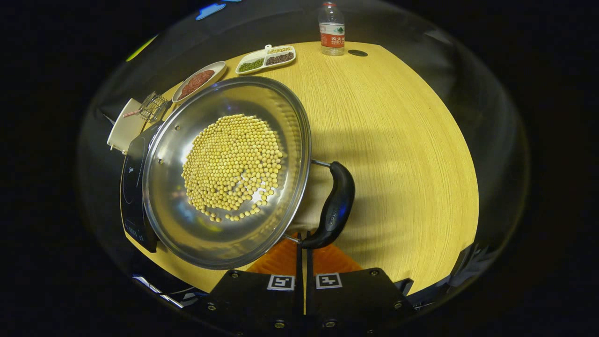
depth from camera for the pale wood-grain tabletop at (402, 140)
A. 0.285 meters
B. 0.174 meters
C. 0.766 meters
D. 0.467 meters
B
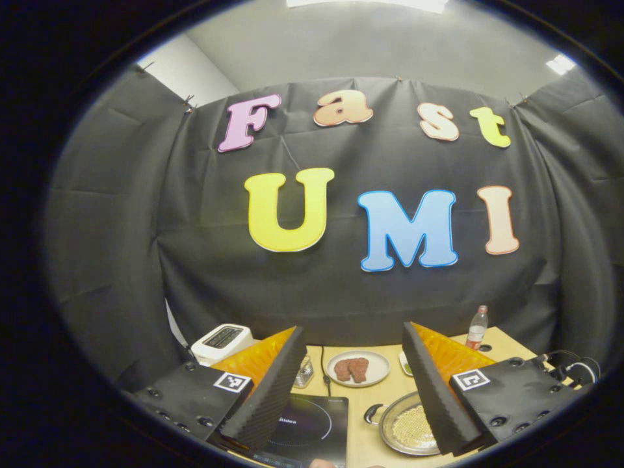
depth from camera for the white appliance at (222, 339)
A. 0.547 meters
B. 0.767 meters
A
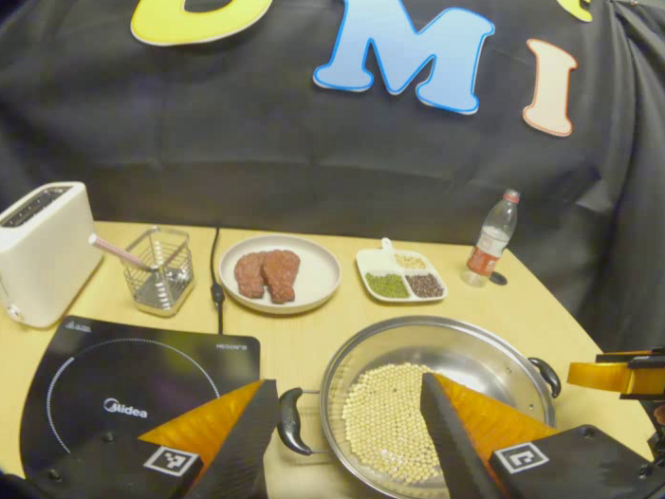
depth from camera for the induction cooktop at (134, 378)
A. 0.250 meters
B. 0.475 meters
A
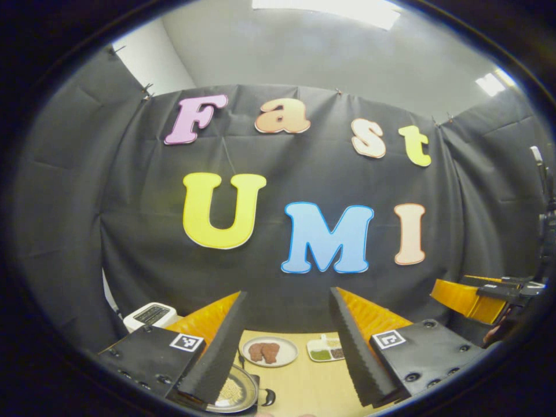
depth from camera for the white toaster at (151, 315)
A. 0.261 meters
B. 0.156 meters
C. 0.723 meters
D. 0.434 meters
D
